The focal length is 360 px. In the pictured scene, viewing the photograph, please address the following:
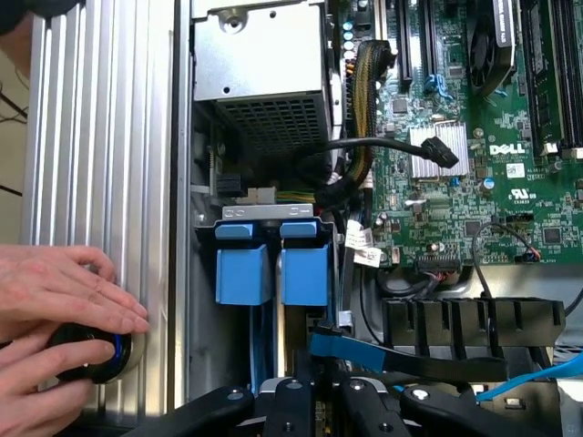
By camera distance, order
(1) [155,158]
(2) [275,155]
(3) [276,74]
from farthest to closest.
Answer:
(1) [155,158], (2) [275,155], (3) [276,74]

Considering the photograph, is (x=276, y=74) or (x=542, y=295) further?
(x=542, y=295)

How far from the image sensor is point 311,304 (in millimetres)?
165

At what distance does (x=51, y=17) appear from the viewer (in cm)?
40.1

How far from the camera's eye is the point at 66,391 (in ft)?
0.879

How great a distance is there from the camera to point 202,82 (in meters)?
0.174

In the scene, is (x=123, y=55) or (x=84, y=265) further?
(x=123, y=55)

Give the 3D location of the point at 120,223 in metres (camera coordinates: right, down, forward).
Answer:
(-0.172, 0.001, 0.361)

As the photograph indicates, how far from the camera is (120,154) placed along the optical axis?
0.369 metres

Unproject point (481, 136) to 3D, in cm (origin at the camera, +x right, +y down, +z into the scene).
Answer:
(15.7, -7.2, 29.3)

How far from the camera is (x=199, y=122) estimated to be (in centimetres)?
18.6

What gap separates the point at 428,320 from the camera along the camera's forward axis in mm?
215

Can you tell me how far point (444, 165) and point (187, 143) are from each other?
167 millimetres

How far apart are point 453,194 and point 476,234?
0.037m

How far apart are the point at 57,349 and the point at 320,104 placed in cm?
26.0

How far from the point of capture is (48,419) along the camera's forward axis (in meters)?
0.253

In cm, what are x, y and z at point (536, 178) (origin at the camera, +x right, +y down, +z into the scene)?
(19.7, -3.5, 28.4)

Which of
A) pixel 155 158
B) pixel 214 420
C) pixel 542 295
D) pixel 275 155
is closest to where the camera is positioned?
pixel 214 420

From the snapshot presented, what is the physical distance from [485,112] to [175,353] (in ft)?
0.965

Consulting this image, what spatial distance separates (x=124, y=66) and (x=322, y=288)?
35.0 cm

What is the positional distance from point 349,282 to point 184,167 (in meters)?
0.128

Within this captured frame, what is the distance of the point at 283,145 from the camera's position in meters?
0.239
